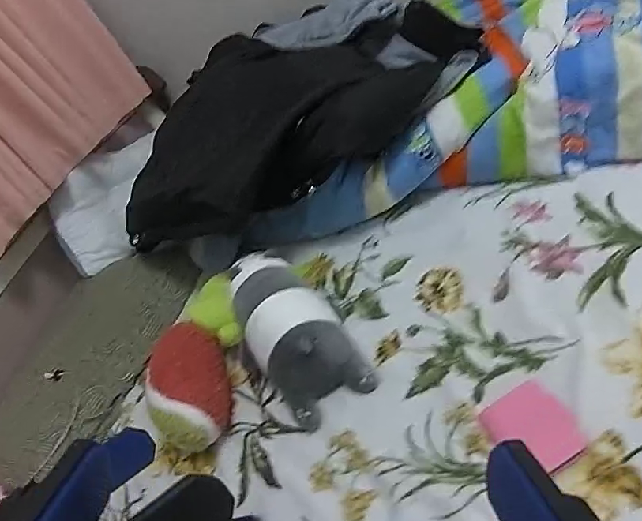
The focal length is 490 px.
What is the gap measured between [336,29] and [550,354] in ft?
2.334

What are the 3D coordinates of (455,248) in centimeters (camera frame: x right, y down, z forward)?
(19.5, -2.0, 69.0)

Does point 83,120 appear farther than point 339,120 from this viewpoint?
Yes

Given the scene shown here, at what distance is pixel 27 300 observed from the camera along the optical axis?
1.061 metres

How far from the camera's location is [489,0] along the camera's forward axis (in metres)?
0.927

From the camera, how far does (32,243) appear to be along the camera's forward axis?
3.608ft

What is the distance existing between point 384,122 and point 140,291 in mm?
623

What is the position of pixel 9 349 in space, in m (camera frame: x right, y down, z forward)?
(-0.753, 0.199, 0.987)

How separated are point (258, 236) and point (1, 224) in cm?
60.4

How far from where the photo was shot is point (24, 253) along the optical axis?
107.7 centimetres

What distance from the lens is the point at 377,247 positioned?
31.00 inches

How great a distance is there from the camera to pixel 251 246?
3.163ft

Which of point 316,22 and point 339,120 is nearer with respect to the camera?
point 339,120

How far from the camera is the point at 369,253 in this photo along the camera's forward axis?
0.784 metres

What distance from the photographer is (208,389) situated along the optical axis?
61.4 cm

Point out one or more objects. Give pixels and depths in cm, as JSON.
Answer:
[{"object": "grey-and-white plush animal", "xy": [299, 340], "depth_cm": 56.7}, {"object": "red-and-green plush ball", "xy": [189, 398], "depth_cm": 58.8}]

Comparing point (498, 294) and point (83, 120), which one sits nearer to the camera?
point (498, 294)

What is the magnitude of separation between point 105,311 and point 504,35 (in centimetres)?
97.2
